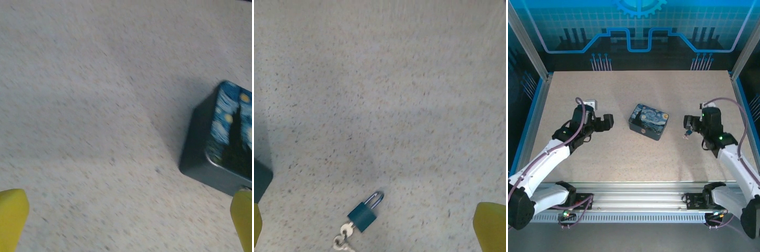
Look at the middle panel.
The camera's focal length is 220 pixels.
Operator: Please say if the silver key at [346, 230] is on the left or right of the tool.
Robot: Relative to the end effector, the silver key at [346, 230] falls on the left.
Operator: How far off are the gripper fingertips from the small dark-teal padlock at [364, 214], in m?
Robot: Right now, the small dark-teal padlock at [364, 214] is 0.155 meters from the gripper tips.
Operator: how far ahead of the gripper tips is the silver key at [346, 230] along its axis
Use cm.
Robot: The gripper's remaining advance to be level with the silver key at [346, 230] is 10.0 centimeters.
